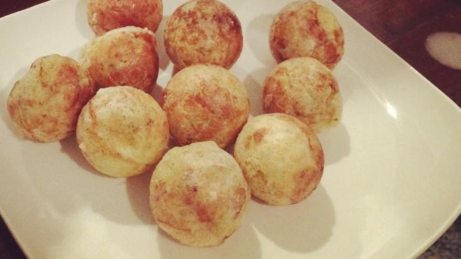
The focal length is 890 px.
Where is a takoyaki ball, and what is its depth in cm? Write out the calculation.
Position in the image: (198, 194)
Endpoints: (187, 145), (209, 246)
Size in the image = √((209 − 187)² + (246 − 145)²) = 103 px
Real size ≈ 4.4 cm
Distance = focal length × real size ÷ size in the image = 890 × 4.4 ÷ 103 = 38.0 cm
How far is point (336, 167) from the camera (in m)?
0.420
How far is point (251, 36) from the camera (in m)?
0.479
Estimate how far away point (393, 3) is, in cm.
50.9
